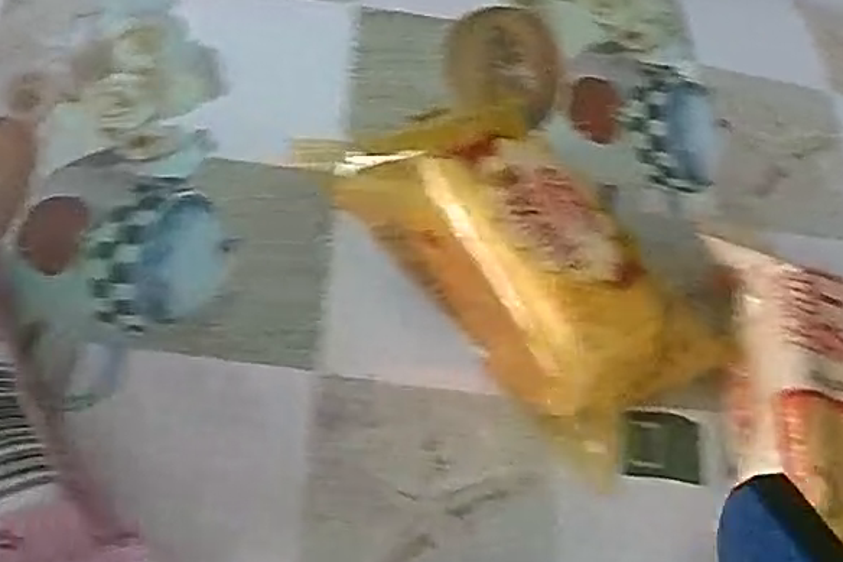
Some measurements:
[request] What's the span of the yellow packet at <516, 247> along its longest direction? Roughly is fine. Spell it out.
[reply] nine centimetres
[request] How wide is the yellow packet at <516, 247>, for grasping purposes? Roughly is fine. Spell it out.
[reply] five centimetres
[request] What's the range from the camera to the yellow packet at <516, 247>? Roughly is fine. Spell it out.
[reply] twenty centimetres
